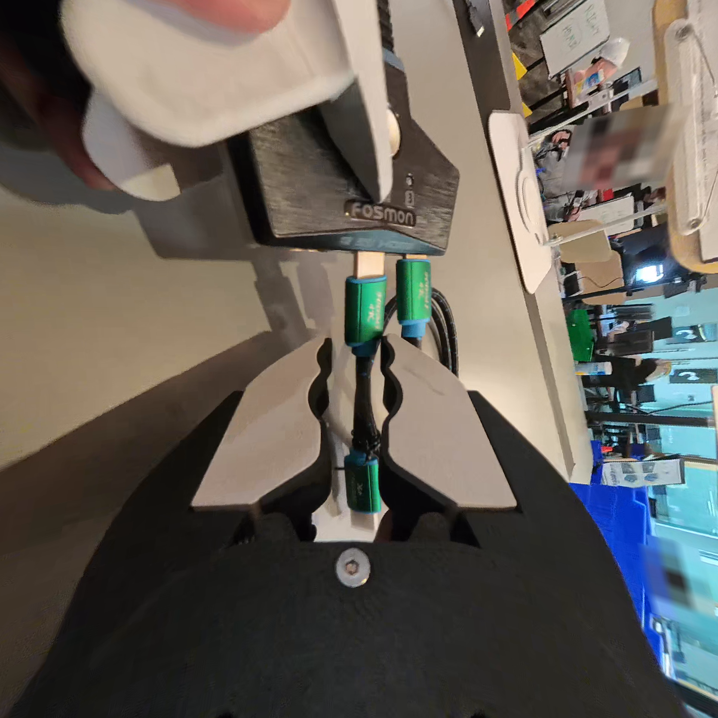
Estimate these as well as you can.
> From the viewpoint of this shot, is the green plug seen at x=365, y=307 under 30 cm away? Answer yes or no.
Yes.
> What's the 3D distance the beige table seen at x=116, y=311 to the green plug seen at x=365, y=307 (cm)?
Approximately 8.8 cm.
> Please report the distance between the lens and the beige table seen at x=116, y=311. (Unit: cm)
Approximately 10.5 cm.
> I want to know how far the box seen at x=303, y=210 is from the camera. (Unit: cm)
Approximately 8.5 cm.
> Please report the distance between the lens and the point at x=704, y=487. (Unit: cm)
Approximately 491.9 cm.
